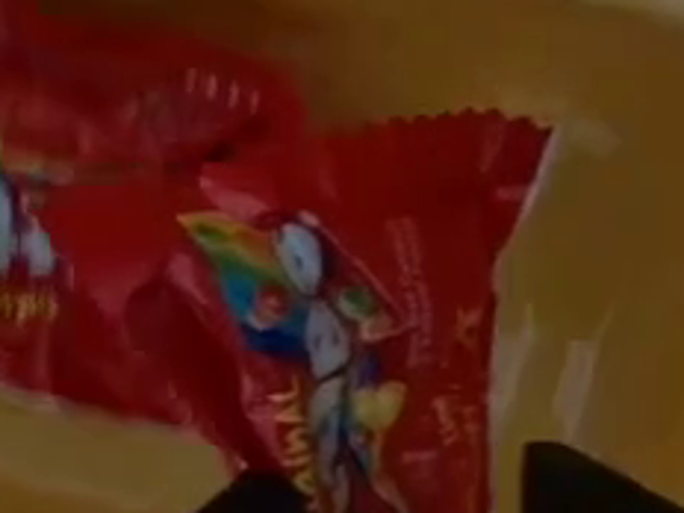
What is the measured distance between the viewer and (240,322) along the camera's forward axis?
88 millimetres

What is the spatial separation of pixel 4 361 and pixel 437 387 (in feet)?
0.209

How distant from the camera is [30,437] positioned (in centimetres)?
15.3

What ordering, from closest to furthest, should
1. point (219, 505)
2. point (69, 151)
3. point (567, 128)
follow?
point (219, 505) < point (69, 151) < point (567, 128)

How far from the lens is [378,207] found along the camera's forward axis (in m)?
0.093

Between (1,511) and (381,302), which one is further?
(1,511)

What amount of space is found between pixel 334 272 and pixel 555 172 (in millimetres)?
68

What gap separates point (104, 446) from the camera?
154mm

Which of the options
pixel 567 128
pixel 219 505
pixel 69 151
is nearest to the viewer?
pixel 219 505

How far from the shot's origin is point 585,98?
141 millimetres

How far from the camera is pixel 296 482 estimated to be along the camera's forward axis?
0.089 m

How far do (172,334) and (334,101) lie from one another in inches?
2.24

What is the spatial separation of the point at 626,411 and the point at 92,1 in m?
0.103

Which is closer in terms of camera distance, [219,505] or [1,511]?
[219,505]

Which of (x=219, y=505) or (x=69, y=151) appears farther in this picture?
(x=69, y=151)

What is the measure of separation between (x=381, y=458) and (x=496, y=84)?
0.065m

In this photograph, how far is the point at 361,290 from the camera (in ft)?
0.302

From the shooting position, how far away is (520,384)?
6.12 inches

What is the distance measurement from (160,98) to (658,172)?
3.01 inches

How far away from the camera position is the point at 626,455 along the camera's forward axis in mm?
158

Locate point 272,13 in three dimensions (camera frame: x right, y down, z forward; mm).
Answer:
(-9, -32, 127)

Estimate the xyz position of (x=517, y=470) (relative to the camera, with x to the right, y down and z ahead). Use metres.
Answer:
(0.029, 0.035, 0.157)

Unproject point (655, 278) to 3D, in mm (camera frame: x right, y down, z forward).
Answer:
(49, 4, 152)
